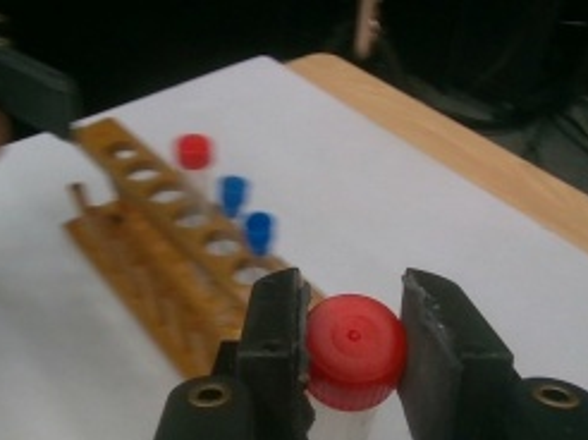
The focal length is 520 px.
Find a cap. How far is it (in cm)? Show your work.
Pixel: (354, 338)
Endpoints: (356, 295), (356, 410)
Apparent size = 410 - 295 = 115 px
Physical size ~ 2.0 cm
Depth = focal length * physical size / apparent size = 520 * 2.0 / 115 = 9.0 cm
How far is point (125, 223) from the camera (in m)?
0.415
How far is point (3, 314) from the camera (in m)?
0.371
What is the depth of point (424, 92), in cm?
157.9
